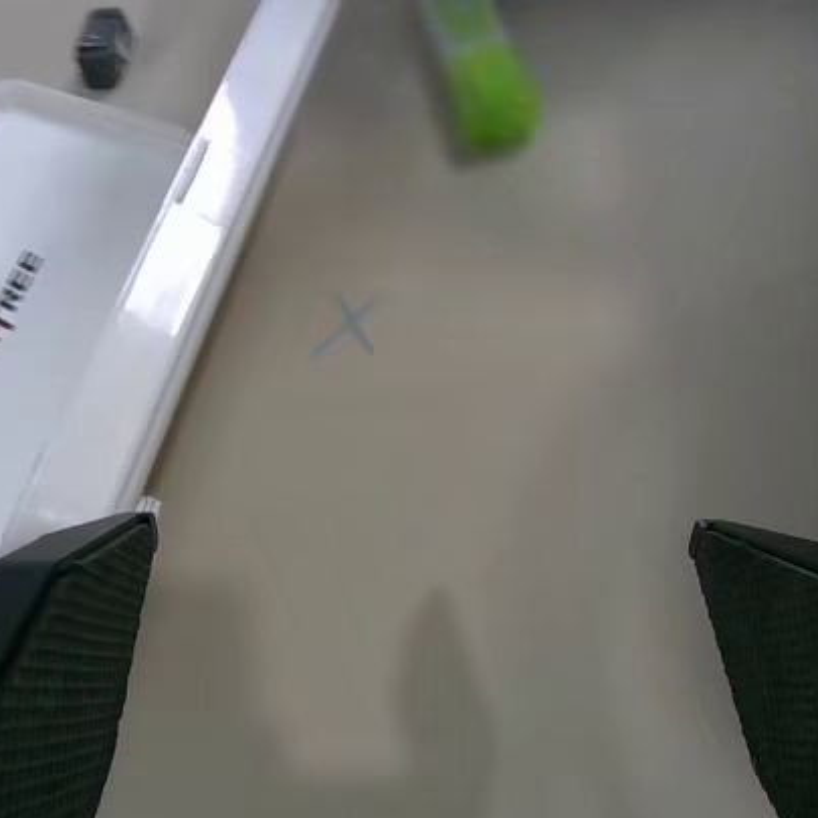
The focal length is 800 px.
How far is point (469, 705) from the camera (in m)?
0.185
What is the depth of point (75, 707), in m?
0.074
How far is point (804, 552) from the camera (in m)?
0.081
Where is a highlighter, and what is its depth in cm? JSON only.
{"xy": [479, 83], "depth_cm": 26.7}
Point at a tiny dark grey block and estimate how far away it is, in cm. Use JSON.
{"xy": [106, 45], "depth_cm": 26.9}
